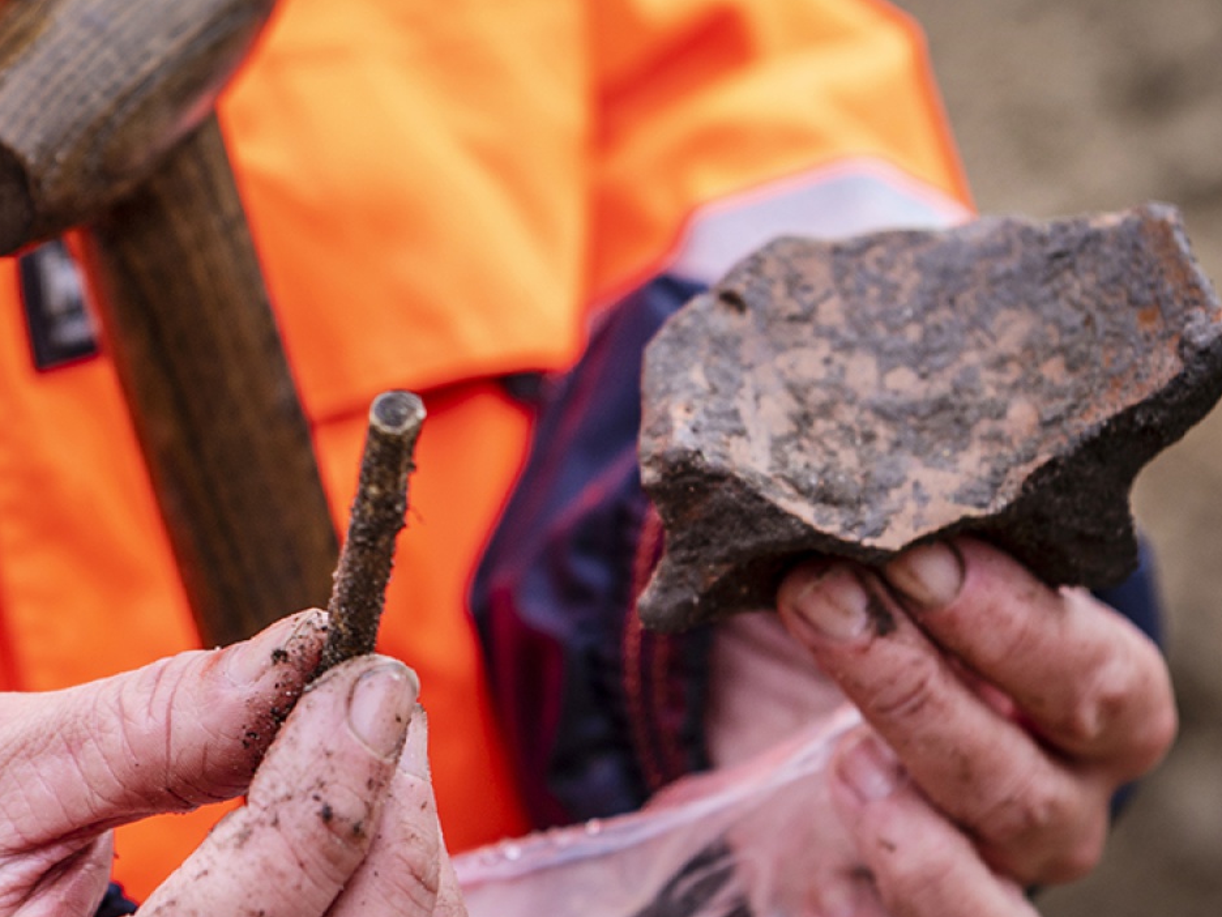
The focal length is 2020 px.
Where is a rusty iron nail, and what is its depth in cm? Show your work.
Pixel: (372, 528)
Edges: (341, 661), (401, 392)
Apparent size = √((401 − 341)² + (661 − 392)²) = 276 px
Physical size ≈ 5.4 cm
Distance = focal length × physical size / apparent size = 2020 × 5.4 / 276 = 39.5 cm
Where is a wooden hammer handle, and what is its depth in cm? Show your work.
Pixel: (213, 397)
Edges: (161, 162), (265, 622)
Apparent size = √((265 − 161)² + (622 − 162)²) = 472 px
Physical size ≈ 12.6 cm
Distance = focal length × physical size / apparent size = 2020 × 12.6 / 472 = 53.9 cm
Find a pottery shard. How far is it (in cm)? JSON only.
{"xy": [923, 400], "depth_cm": 51.5}
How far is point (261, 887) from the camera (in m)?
0.402
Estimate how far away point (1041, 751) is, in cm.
53.6
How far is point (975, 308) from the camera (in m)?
0.521
